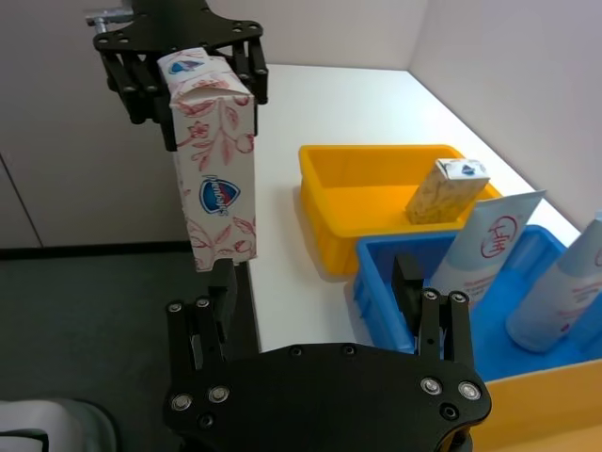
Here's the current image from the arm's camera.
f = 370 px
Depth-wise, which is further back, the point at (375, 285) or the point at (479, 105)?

the point at (479, 105)

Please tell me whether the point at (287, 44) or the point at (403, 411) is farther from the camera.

the point at (287, 44)

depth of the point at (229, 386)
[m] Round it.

0.11 m

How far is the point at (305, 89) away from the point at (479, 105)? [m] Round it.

0.36 m

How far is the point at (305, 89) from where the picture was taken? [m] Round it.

0.81 m

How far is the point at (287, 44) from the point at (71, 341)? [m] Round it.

0.98 m

